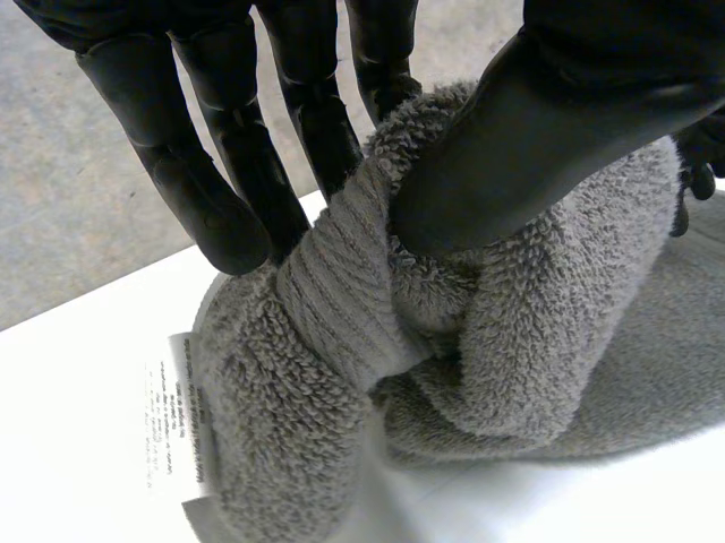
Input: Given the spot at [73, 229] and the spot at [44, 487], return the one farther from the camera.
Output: the spot at [73, 229]
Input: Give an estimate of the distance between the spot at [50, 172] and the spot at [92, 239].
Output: 9.7 cm
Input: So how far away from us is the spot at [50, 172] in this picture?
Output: 55.7 cm
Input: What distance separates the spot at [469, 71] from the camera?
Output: 74.8 cm
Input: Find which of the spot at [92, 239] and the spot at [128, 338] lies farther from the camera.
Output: the spot at [92, 239]
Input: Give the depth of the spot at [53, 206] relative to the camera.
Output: 57.2 cm
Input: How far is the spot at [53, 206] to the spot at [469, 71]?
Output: 65.8 cm
